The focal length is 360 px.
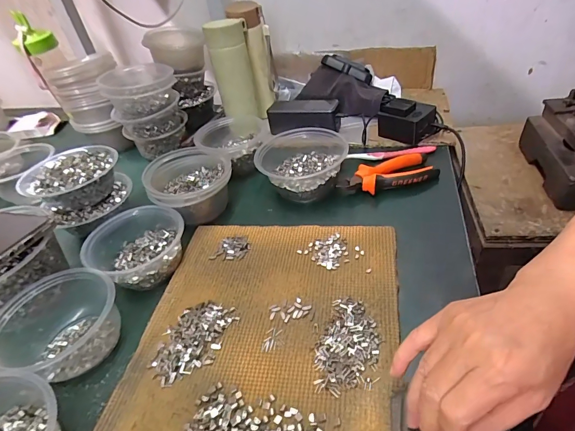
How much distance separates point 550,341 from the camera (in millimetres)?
216

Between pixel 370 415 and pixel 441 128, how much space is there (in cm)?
45.9

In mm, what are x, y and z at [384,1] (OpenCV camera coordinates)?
(183, -402, 659)

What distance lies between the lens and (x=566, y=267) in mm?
253

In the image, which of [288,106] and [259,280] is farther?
[288,106]

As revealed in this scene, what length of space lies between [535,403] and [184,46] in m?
0.731

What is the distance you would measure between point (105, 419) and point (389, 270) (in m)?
0.307

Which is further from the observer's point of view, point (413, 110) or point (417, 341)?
point (413, 110)

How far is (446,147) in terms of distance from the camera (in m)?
0.570

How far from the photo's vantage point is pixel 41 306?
43.8 cm

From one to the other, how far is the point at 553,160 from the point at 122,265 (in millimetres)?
589

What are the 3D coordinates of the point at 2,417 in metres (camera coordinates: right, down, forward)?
(-0.245, 0.175, 0.336)

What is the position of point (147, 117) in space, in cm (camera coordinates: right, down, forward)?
(-22.7, -16.2, 61.3)

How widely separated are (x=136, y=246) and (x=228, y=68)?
32.9cm

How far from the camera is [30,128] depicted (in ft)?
2.759

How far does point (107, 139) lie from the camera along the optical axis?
0.702m

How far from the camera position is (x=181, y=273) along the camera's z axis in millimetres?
453

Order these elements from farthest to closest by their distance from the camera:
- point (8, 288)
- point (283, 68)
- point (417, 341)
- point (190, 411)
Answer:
1. point (283, 68)
2. point (8, 288)
3. point (190, 411)
4. point (417, 341)

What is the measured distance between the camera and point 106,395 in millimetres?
361

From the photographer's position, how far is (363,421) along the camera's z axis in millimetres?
290

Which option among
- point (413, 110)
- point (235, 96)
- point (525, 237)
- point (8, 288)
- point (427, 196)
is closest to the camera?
point (8, 288)

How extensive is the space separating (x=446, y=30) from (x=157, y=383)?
2.462 ft

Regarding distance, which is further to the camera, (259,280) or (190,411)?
(259,280)
